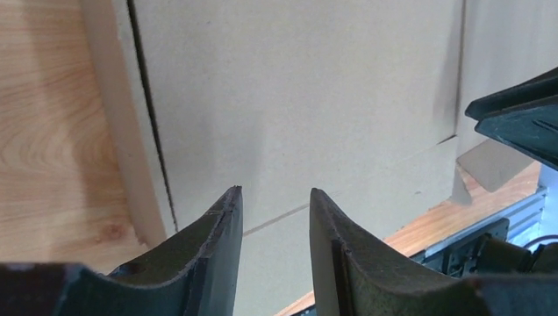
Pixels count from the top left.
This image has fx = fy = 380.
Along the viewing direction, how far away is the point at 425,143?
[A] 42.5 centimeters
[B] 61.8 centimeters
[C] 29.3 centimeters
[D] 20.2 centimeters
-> C
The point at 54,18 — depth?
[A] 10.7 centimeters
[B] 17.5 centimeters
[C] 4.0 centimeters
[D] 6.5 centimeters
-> B
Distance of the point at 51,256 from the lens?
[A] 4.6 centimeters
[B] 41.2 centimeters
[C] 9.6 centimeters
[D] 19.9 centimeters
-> D
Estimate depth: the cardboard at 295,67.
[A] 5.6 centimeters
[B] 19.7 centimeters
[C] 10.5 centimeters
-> B
